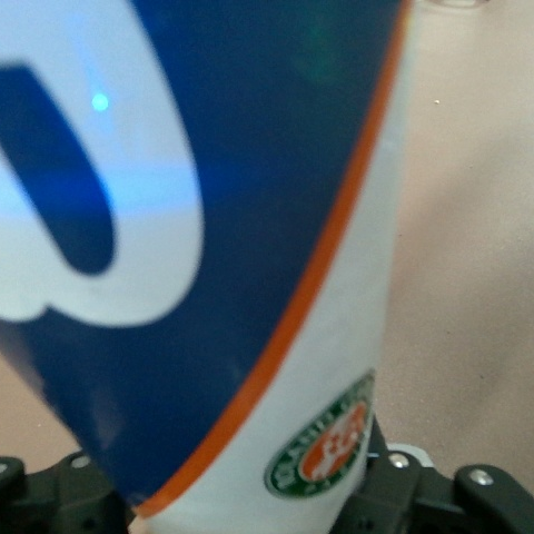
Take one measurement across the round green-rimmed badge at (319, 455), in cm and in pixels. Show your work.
Physical size ≈ 2.6 cm
Edges: (277, 495), (371, 409)
Apparent size = √((371 − 277)² + (495 − 409)²) = 127 px
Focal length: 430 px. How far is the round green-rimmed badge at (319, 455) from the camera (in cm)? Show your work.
Depth = focal length × physical size / apparent size = 430 × 2.6 / 127 = 8.8 cm
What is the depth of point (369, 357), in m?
0.20
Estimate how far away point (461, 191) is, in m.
0.34
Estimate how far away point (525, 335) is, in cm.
23.9
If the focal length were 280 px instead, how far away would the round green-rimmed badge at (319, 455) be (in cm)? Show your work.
Depth = focal length × physical size / apparent size = 280 × 2.6 / 127 = 5.7 cm
